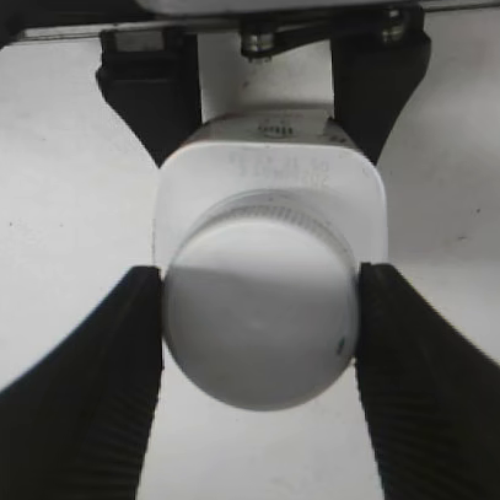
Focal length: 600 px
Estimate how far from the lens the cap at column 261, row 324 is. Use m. About 0.112 m.
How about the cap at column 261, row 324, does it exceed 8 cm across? No.
